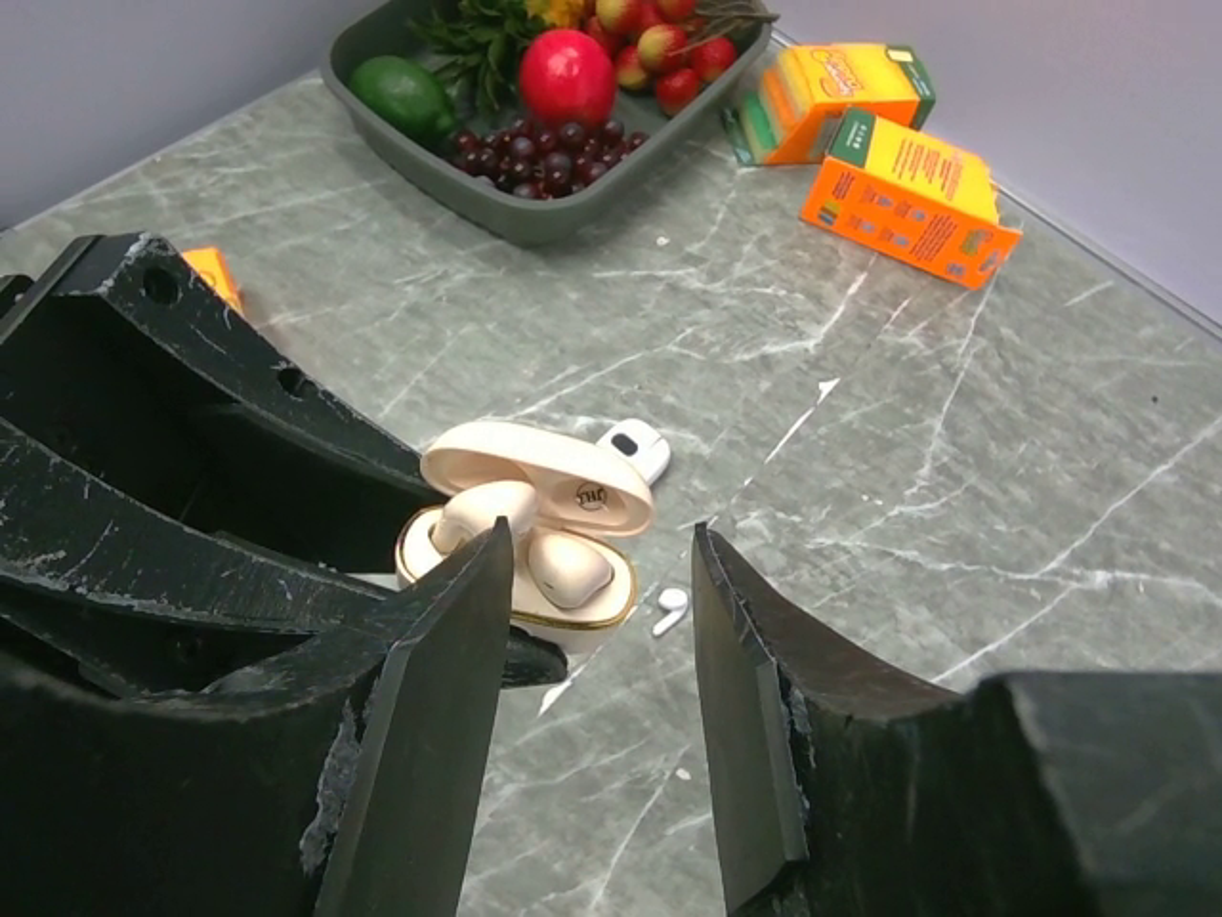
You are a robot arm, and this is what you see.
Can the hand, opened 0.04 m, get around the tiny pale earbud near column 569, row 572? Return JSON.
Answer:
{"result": true}
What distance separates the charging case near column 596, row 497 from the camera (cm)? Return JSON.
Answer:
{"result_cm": 18}
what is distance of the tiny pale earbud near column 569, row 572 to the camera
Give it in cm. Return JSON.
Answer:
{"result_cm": 16}
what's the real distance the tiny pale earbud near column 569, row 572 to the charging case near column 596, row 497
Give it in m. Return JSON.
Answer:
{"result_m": 0.02}
